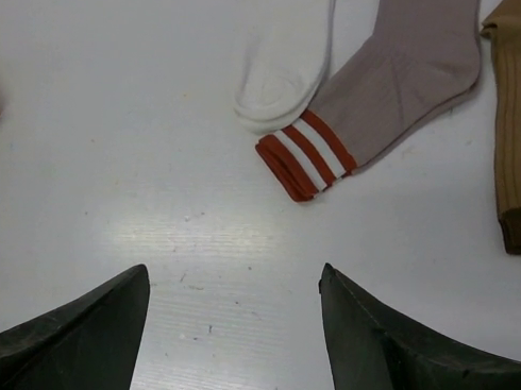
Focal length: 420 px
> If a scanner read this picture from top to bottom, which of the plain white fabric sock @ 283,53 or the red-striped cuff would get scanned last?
the red-striped cuff
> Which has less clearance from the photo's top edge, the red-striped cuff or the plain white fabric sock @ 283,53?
the plain white fabric sock
